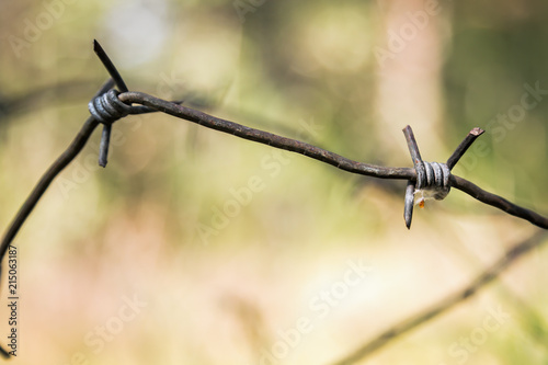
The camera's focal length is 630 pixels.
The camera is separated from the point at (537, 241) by 22 cm.
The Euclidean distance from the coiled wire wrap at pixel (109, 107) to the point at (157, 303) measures 8 cm.
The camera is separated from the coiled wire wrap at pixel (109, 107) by 16 cm.
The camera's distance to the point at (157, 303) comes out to 22 cm.
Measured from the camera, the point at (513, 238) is 22 cm away.
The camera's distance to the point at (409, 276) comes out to 22 cm.
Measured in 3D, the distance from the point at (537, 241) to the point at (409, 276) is 5 cm.
